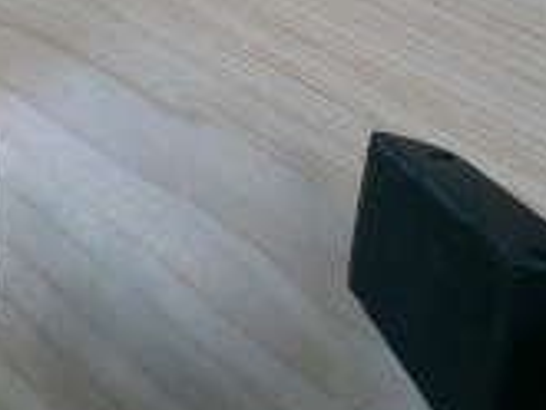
The z-distance from the camera to point column 302, row 28 is 15.5 cm.
Between point column 143, row 34 and point column 74, row 236, the nearer to the camera turns out to be point column 74, row 236.
The distance between the camera and point column 91, row 309 comes out to 11.9 cm.
From the look of it, point column 302, row 203 is 13.5 cm from the camera.
